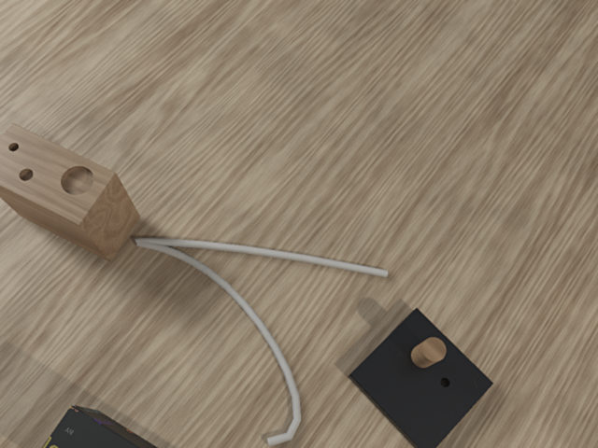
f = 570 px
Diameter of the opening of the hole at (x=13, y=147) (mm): 7 millimeters
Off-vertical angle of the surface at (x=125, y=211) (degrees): 0 degrees
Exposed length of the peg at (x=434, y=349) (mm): 31 millimeters
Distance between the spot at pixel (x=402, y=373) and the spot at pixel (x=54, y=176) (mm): 268 millimeters
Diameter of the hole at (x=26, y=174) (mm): 9 millimeters
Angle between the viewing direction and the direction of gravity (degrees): 22 degrees
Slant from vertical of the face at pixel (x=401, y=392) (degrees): 90 degrees
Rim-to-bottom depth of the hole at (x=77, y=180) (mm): 5 millimeters
